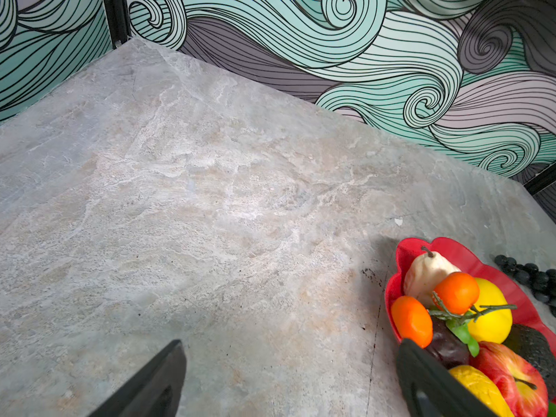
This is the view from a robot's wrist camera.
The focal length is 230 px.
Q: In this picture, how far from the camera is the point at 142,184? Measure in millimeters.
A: 298
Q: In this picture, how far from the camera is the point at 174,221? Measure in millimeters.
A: 280
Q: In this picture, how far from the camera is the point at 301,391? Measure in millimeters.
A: 210
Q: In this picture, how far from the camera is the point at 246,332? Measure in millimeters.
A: 228
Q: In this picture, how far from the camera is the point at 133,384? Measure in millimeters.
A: 70
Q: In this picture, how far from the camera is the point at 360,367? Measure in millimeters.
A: 236
